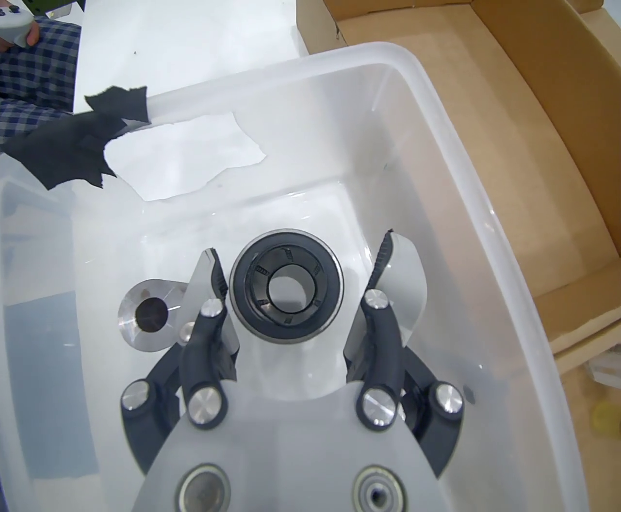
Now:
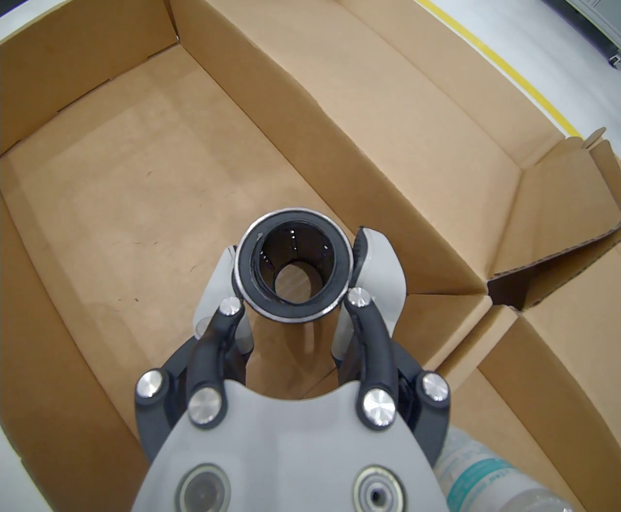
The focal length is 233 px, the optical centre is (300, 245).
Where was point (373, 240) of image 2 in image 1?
moved
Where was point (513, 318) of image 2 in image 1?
out of view
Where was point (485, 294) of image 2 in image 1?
out of view
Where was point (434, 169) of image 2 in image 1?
out of view
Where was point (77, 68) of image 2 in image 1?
out of view
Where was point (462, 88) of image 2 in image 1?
out of view
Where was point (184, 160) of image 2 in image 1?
[471, 87]
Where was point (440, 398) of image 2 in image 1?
on the gripper
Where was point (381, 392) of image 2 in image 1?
on the gripper
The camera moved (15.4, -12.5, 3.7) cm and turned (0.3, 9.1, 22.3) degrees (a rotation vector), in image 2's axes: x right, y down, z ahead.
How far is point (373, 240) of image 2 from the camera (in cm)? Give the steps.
Match in image 1: it moved, so can't triangulate
Depth ≈ 10.5 cm
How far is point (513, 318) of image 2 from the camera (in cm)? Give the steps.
Match in image 1: out of view, so can't triangulate
Depth ≈ 10.2 cm
